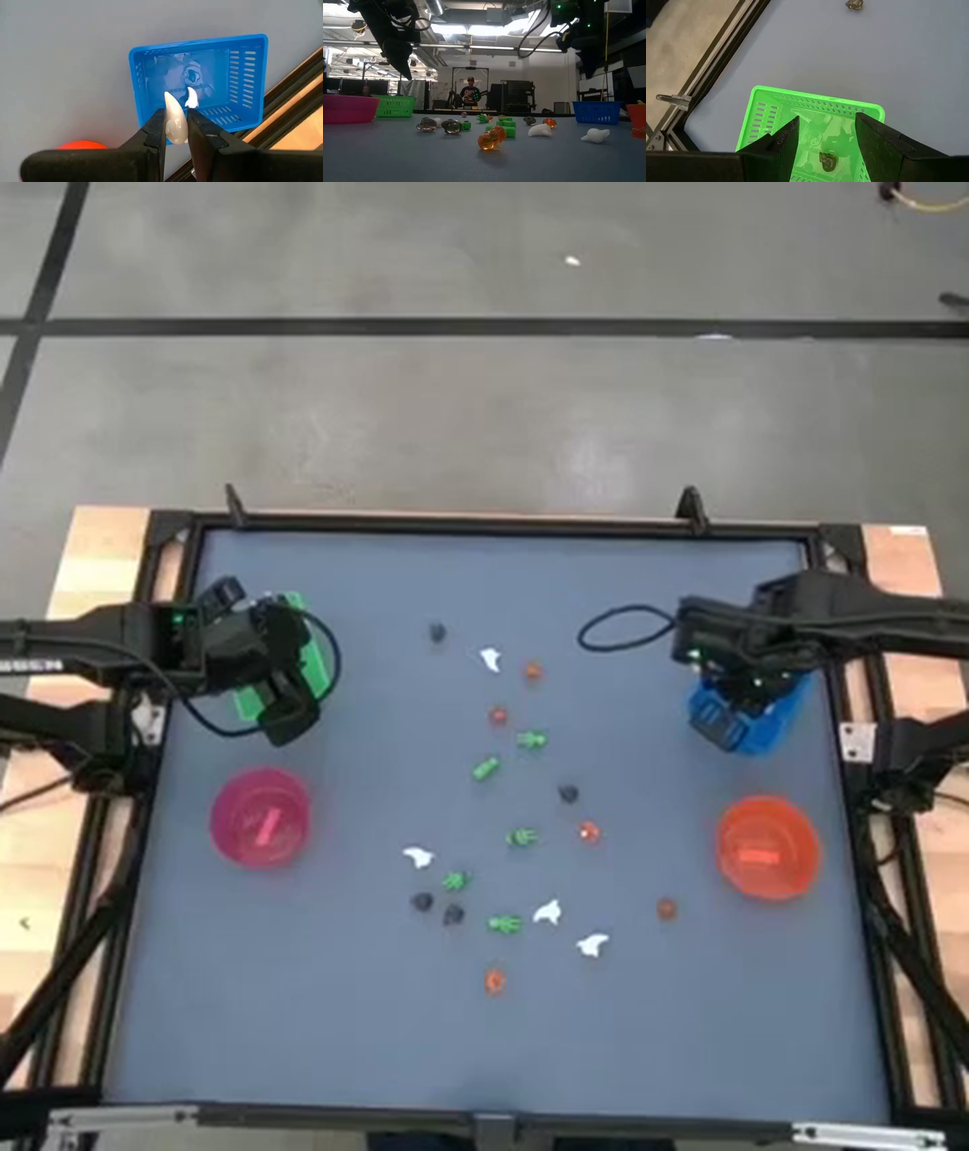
1. I want to know how far the spot at pixel column 246, row 44 is from the camera. Round it.
20 cm
2. How far away does the blue tray at column 199, row 76 sit from the point where this was shot? Round it.
23 cm
3. How far from the camera would you say the spot at pixel column 228, row 67 is? Round it.
24 cm
4. Guess how far the spot at pixel column 11, row 123 is from the lens. Round it.
21 cm
5. Using depth, how far is the blue tray at column 199, row 76 from the spot at pixel column 11, row 123? Round it.
25 cm
6. Please tell me the depth of the spot at pixel column 58, row 105 as seen from the camera. Round it.
21 cm
7. What's the distance from my viewpoint to the spot at pixel column 94, row 39? Round it.
20 cm
8. The spot at pixel column 29, row 132 is how far from the camera? Round it.
21 cm
